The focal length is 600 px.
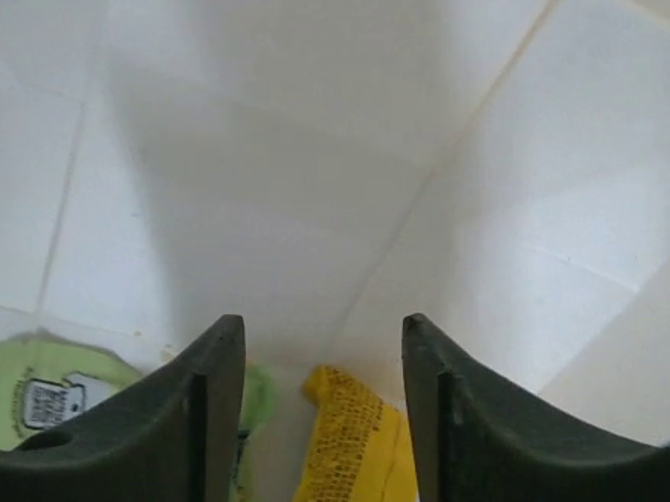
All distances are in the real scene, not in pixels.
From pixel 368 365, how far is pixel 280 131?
9.1cm

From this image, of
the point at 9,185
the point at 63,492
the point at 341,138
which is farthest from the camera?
the point at 341,138

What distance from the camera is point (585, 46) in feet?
0.894

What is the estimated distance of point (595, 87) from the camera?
0.273 metres

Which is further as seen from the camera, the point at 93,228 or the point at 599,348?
the point at 599,348

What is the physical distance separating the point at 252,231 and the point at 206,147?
0.033 meters

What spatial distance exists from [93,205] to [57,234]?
0.015 meters

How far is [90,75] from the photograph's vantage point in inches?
7.77

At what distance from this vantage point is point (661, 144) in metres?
0.284

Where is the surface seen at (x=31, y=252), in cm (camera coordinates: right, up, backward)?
(-9.6, -0.1, -18.7)

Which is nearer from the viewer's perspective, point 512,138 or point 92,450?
point 92,450

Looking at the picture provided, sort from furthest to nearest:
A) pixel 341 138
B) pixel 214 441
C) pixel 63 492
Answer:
pixel 341 138 → pixel 214 441 → pixel 63 492

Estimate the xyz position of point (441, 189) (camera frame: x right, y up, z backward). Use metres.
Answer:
(0.042, 0.024, -0.238)

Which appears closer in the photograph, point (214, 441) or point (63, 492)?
point (63, 492)

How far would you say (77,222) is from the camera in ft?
0.630

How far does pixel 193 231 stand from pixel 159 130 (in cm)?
3.6

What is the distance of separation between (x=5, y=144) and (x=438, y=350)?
0.501 feet

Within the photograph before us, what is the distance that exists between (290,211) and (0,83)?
0.102 meters

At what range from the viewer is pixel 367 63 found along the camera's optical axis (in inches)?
9.16

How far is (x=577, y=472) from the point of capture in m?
0.046

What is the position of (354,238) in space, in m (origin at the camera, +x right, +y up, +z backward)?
(0.007, 0.004, -0.223)

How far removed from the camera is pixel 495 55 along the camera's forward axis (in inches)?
10.01

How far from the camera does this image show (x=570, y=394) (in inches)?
9.98
